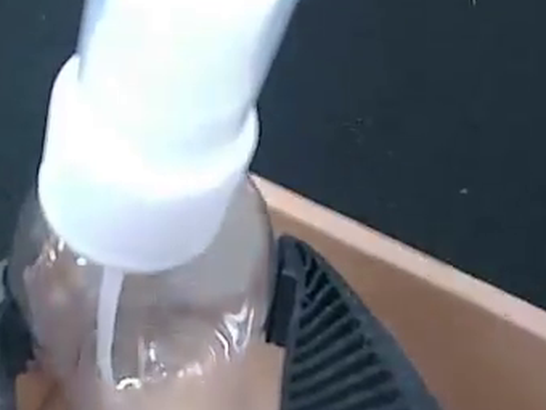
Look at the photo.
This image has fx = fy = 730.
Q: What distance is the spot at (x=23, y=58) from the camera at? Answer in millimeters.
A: 239 millimeters
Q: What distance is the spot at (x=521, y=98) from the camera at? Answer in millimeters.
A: 246 millimeters
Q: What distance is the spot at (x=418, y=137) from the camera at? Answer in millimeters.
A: 235 millimeters
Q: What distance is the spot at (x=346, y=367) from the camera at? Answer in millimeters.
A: 99 millimeters
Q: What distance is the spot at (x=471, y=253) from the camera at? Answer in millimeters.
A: 214 millimeters
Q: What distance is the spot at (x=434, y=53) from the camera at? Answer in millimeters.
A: 254 millimeters
